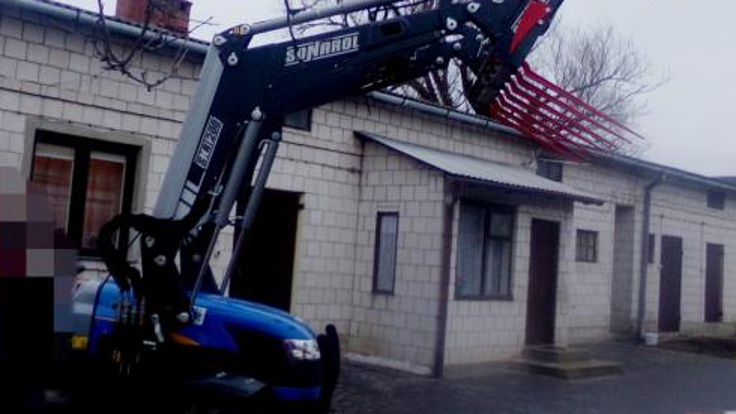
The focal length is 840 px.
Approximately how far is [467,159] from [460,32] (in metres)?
9.01

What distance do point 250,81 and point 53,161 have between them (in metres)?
4.97

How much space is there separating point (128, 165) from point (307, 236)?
3.02 meters

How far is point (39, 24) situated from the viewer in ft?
29.3

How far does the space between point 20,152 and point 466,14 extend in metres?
5.70

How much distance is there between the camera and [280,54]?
507 cm

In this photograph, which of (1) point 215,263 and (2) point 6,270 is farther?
(1) point 215,263

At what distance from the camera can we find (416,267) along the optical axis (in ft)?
39.5

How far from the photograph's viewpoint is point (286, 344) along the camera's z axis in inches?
202

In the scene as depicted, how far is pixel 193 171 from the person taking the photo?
503 cm

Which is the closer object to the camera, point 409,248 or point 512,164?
point 409,248

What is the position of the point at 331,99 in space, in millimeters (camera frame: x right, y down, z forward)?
(-233, -677, 5272)

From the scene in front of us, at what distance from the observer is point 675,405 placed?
36.0 feet

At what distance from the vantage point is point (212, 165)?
16.6 ft

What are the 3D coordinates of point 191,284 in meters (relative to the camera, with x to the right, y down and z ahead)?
(-1.05, 0.46, 4.97)

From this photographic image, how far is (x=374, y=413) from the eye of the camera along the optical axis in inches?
352

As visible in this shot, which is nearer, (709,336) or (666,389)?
(666,389)

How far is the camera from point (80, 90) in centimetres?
932

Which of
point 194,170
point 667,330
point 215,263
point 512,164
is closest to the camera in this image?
point 194,170

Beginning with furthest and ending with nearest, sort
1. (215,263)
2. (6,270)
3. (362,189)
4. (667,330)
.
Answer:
(667,330)
(362,189)
(215,263)
(6,270)

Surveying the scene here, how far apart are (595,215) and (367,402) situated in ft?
31.9

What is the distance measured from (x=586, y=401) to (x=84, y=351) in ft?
24.5

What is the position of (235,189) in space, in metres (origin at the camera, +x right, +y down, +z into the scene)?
(-0.81, -0.10, 5.06)
